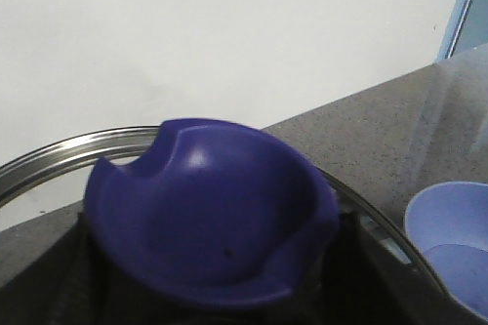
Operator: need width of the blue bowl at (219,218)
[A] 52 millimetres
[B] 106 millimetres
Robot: A
